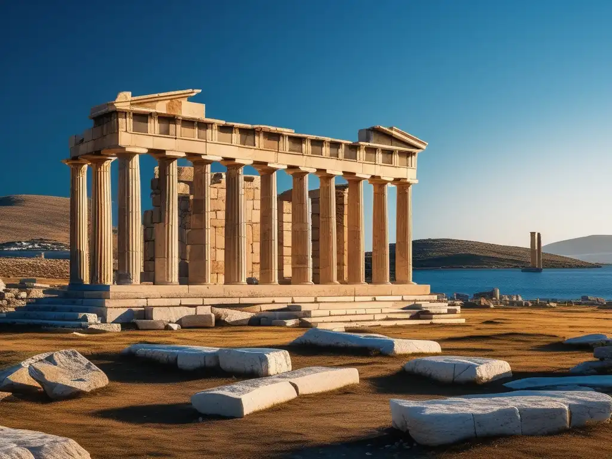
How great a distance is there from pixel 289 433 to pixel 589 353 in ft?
37.4

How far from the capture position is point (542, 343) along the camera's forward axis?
2056 cm

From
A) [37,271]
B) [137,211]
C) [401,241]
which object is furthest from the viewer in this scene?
[37,271]

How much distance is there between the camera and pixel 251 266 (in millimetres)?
36688

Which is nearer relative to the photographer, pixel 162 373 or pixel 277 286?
pixel 162 373

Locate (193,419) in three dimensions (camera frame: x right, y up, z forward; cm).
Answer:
(-153, -259, 1043)

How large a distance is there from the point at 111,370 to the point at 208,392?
4.96 metres

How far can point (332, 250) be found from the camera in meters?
33.8

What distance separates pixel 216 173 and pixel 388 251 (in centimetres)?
893

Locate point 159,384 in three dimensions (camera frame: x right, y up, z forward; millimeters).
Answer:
(-2619, -2768, 13680)

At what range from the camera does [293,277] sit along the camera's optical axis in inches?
1289

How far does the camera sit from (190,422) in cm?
1026

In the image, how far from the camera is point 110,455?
8383 millimetres

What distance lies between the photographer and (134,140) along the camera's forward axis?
27.2 m

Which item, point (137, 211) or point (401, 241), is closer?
point (137, 211)

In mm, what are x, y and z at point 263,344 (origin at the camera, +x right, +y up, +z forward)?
(-1075, -2934, 19547)

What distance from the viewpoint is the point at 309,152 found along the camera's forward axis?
32.7 metres

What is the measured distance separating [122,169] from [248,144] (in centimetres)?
539

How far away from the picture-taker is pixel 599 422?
9.48 meters

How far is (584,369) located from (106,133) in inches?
749

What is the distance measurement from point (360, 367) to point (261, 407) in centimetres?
471

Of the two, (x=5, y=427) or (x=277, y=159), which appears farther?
(x=277, y=159)

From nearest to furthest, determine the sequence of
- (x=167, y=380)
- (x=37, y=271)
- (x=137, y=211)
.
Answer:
(x=167, y=380) → (x=137, y=211) → (x=37, y=271)
